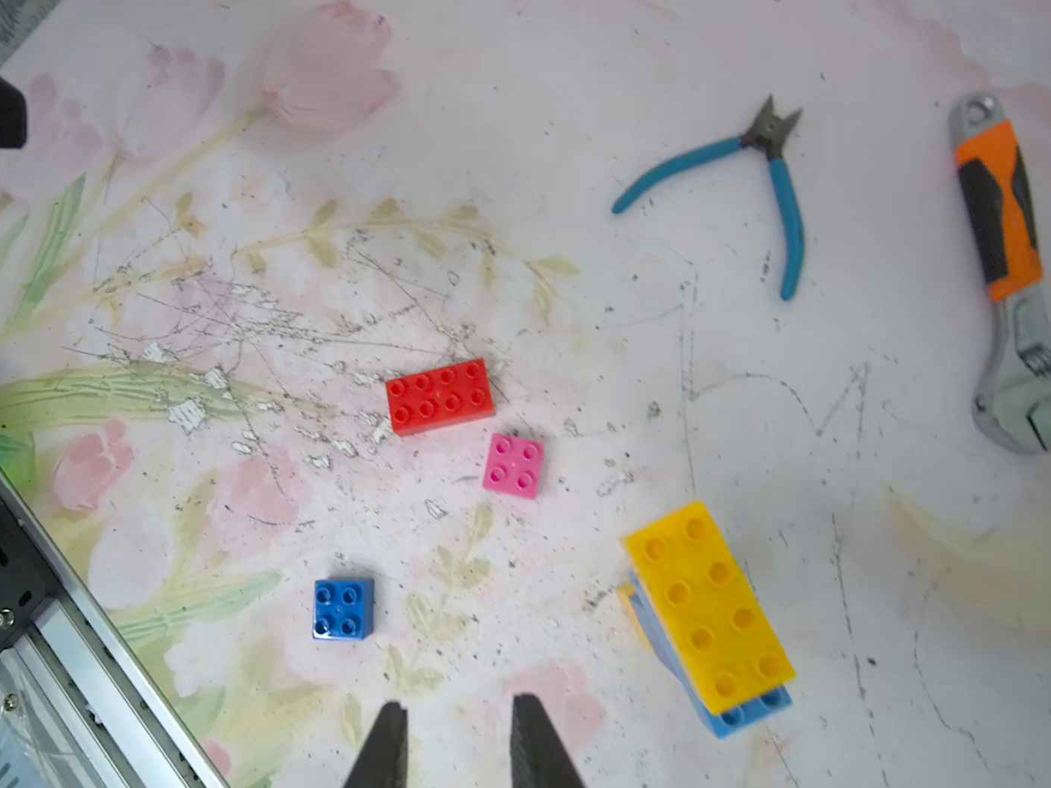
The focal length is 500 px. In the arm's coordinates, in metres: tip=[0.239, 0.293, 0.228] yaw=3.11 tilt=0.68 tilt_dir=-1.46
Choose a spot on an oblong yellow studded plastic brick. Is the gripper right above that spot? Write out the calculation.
Oblong yellow studded plastic brick: at (692, 579)
Where the gripper would land: (495, 611)
Gap right in the picture ≈ 0.076 m
Gap up in the picture ≈ 0.023 m
Picture right, in the arm's axes = (cos(yaw), sin(yaw)) = (cos(3.11), sin(3.11)) = (-1.000, 0.032)
Picture up, in the arm's axes = (-sin(yaw), cos(yaw)) = (-0.032, -1.000)
Move = gap right · picture right + gap up · picture up = 0.076 · (-1.000, 0.032) + 0.023 · (-0.032, -1.000) = (-0.077, -0.021) m
Goal = tip + move = (0.239, 0.293) + (-0.077, -0.021) = (0.162, 0.272) m
Distance to move = √((-0.077)² + (-0.021)²) = 0.080 m
Lined up (within 0.02 m)? 0.080 ≥ 0.02, so no
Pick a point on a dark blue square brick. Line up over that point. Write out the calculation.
Dark blue square brick: at (342, 598)
Where the gripper would land: (495, 611)
Gap right in the picture ≈ -0.090 m
Gap up in the picture ≈ 0.007 m
Picture right, in the arm's axes = (cos(yaw), sin(yaw)) = (cos(3.11), sin(3.11)) = (-1.000, 0.032)
Picture up, in the arm's axes = (-sin(yaw), cos(yaw)) = (-0.032, -1.000)
Move = gap right · picture right + gap up · picture up = -0.090 · (-1.000, 0.032) + 0.007 · (-0.032, -1.000) = (0.090, -0.010) m
Goal = tip + move = (0.239, 0.293) + (0.090, -0.010) = (0.329, 0.283) m
Distance to move = √(0.090² + (-0.010)²) = 0.091 m
Lined up to begin with (within 0.02 m)? 0.091 ≥ 0.02, so no
